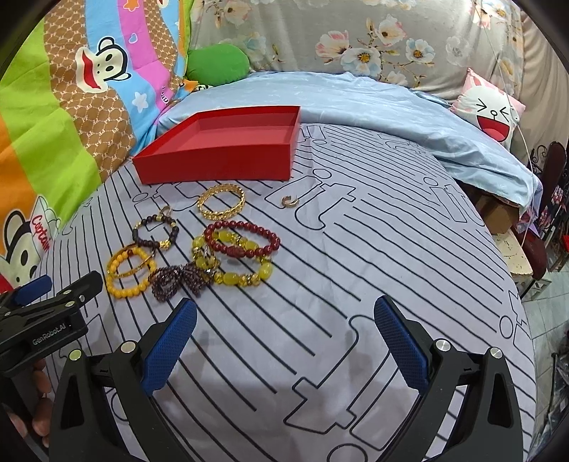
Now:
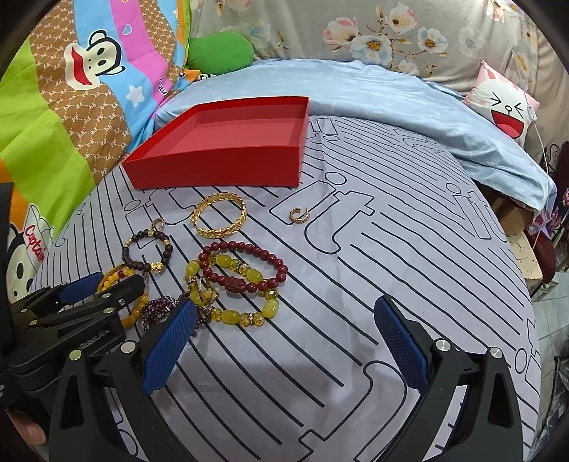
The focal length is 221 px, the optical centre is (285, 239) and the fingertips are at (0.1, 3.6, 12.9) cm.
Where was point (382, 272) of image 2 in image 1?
[363, 244]
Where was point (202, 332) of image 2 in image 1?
[205, 293]
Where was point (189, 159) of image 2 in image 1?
[195, 156]
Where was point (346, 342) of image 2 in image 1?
[333, 299]
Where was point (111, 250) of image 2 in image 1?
[120, 233]
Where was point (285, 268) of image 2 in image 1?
[278, 240]
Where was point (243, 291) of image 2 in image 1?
[242, 257]
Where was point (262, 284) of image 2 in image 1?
[259, 250]
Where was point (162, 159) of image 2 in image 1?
[170, 155]
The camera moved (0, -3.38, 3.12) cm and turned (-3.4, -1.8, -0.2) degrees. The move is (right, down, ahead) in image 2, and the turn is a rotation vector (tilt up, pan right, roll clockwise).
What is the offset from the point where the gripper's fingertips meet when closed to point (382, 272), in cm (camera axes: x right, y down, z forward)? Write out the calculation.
Match in image 1: (363, 244)
Lens distortion: small
Without the rotation = (363, 244) rotated by (3.4, 1.8, 0.2) degrees = (371, 231)
Disparity in y = 231 - 272 = -41 px
Pixels from centre = 231 - 239 = -8 px
Depth = (focal length · move down - pixels from centre · move ahead) / disparity = (221 · (-3.38) - (-8) · 3.12) / (-41) = (-746.98 - (-24.96)) / (-41) = -722.02 / (-41) = 17.6 cm
Right of the camera ≈ 8.4 cm
Down from the camera ≈ 2.9 cm
Offset = (right, down, depth) - fingertips = (8.4, 2.9, 17.6) - (0.1, 3.6, 12.9) = (8.3, -0.7, 4.7) cm
Between the fingers? no
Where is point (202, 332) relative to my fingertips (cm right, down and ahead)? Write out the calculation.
Match in image 1: (205, 293)
Lens distortion: too large to triangulate
Depth by eye ≈ 14.4 cm
Right of the camera ≈ -6.1 cm
Down from the camera ≈ 6.9 cm
Offset = (right, down, depth) - fingertips = (-6.1, 6.9, 14.4) - (0.1, 3.6, 12.9) = (-6.2, 3.3, 1.5) cm
Between the fingers? no
